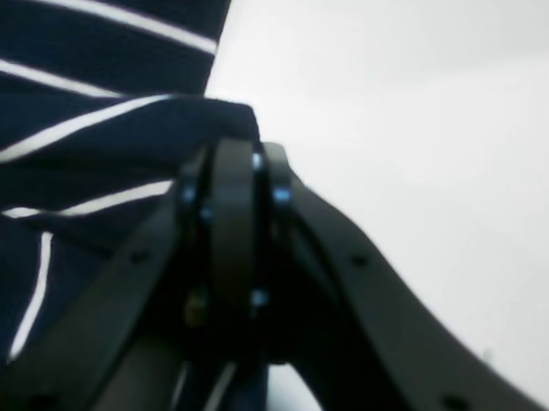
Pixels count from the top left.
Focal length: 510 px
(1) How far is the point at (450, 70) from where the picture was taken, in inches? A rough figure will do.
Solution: around 8 inches
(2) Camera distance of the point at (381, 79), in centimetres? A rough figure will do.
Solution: around 19 centimetres
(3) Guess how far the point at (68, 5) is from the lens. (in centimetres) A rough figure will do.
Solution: around 17 centimetres
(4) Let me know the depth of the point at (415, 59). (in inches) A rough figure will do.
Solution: around 8 inches
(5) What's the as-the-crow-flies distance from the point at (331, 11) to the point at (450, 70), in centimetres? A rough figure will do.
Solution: around 5 centimetres
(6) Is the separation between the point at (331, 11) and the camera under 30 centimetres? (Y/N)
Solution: Y
